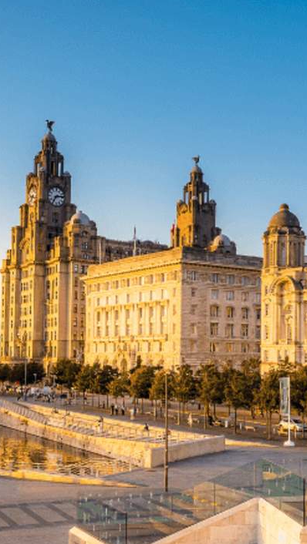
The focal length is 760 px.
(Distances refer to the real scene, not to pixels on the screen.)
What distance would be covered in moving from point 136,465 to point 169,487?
15884mm

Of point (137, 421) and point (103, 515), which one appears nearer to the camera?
point (103, 515)

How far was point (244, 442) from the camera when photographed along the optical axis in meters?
50.4

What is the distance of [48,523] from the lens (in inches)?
1074

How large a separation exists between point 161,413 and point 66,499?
147 ft

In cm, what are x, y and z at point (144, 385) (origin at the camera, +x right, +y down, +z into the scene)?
(-92, 1174, 7719)

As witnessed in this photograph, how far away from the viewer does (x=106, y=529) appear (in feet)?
63.1

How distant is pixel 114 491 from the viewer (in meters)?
35.0

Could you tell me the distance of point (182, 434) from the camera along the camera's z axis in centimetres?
5424

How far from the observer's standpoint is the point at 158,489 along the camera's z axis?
34.7m

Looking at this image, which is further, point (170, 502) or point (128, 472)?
point (128, 472)

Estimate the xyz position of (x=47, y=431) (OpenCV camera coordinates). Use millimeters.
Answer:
(-10173, 15386, 71946)

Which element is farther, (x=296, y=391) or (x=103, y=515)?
(x=296, y=391)

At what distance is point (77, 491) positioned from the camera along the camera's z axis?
113ft

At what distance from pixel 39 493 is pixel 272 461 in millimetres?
15789

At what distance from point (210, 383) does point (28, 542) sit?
41.5 metres

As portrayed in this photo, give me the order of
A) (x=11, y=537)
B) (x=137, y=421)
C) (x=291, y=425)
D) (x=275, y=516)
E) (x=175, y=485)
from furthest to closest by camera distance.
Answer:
(x=137, y=421)
(x=291, y=425)
(x=175, y=485)
(x=11, y=537)
(x=275, y=516)

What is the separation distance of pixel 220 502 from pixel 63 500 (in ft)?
45.1

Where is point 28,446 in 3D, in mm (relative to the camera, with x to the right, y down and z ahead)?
(-11194, 15631, 66941)

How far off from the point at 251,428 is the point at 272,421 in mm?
7662

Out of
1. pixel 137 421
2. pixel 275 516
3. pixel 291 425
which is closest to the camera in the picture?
pixel 275 516

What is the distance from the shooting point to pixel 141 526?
61.5 ft

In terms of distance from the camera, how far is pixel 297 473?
1921 cm
